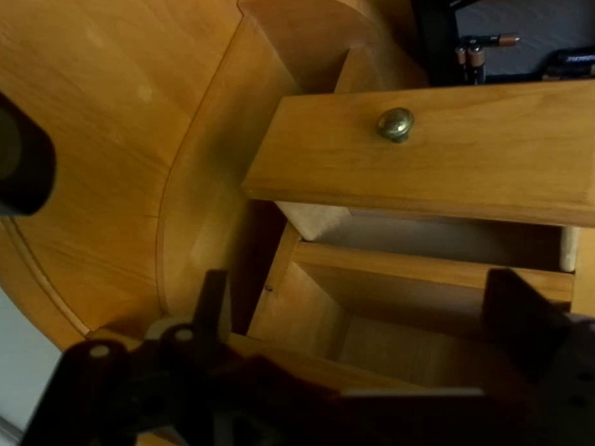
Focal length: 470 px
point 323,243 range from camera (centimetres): 38.0
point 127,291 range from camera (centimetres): 38.7
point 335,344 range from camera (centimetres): 45.9
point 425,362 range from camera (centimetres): 43.3
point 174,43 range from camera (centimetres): 41.0
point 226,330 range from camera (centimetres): 14.1
